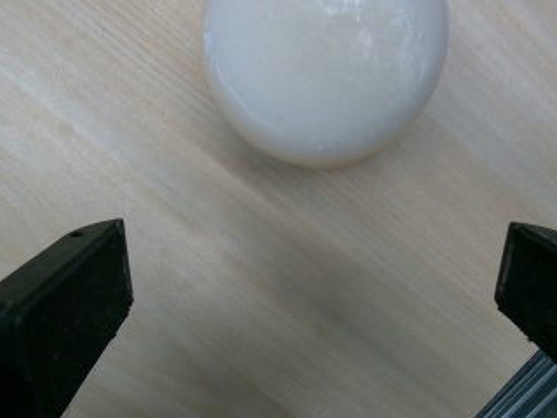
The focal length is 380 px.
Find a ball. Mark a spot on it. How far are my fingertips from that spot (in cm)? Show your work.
Where the fingertips would meet: at (309, 230), depth ≈ 11.2 cm
Ball: at (326, 74), depth ≈ 9.5 cm
Ahead = object depth − fingertip depth = 9.5 − 11.2 = -1.7 cm
Right of the fingertips ≈ 0.3 cm
Down from the fingertips ≈ -4.0 cm
Total distance = √(ahead² + right² + down²) = √((-1.7)² + 0.3² + (-4.0)²) = 4.4 cm
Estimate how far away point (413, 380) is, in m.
0.151
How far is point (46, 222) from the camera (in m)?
0.142
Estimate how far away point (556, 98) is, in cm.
13.3
